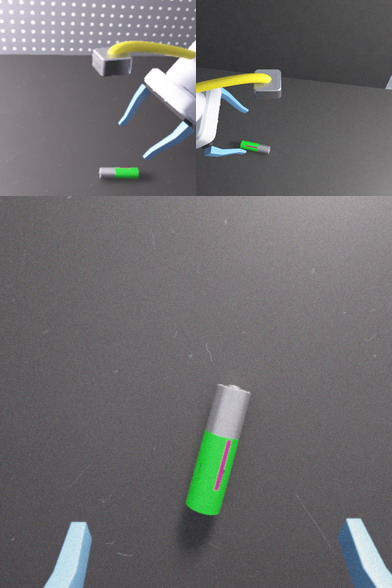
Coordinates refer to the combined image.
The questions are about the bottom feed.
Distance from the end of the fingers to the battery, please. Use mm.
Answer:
I'd put it at 65 mm.
